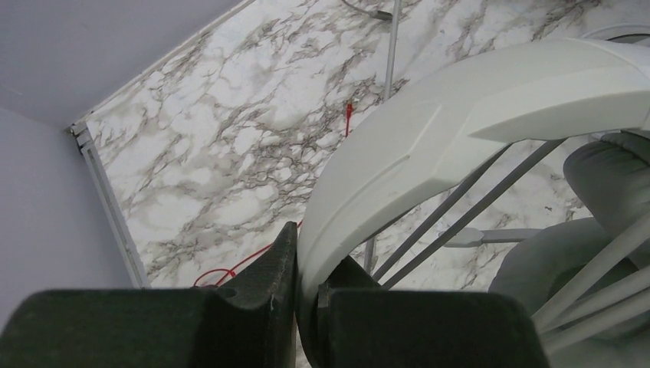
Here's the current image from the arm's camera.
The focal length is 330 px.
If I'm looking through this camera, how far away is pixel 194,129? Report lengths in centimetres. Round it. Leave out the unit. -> 61
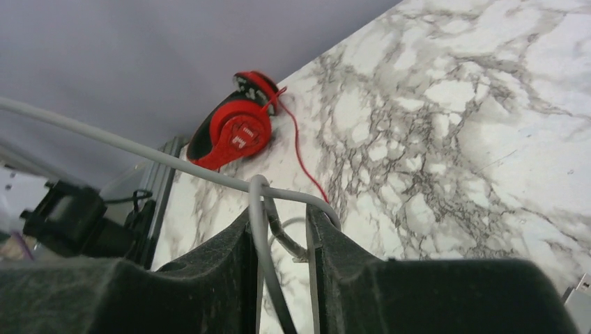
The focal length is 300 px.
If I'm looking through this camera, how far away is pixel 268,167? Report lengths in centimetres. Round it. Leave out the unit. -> 43
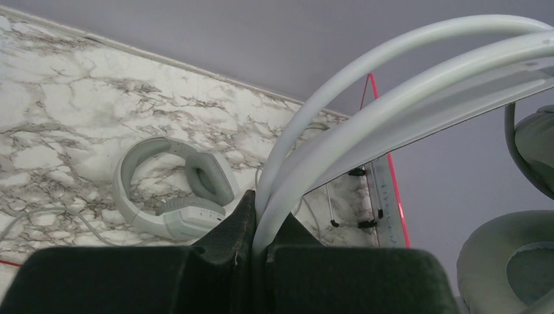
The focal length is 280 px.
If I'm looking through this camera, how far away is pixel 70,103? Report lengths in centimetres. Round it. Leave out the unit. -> 50
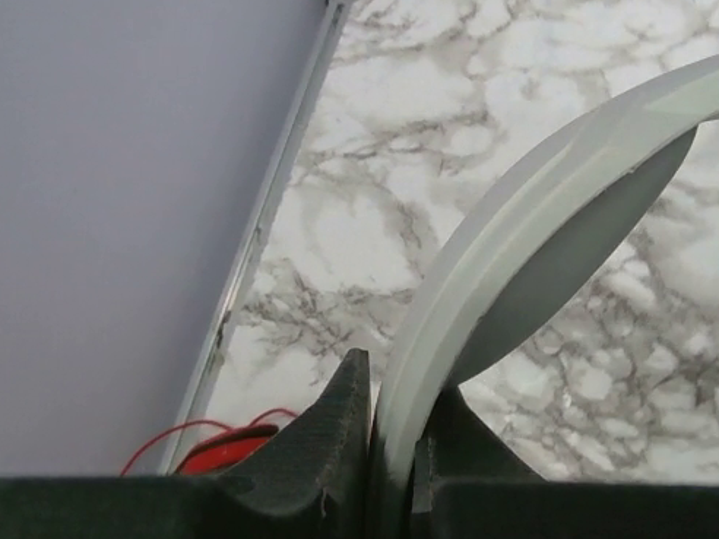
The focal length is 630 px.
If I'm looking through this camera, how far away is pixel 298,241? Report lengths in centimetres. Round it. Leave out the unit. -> 54
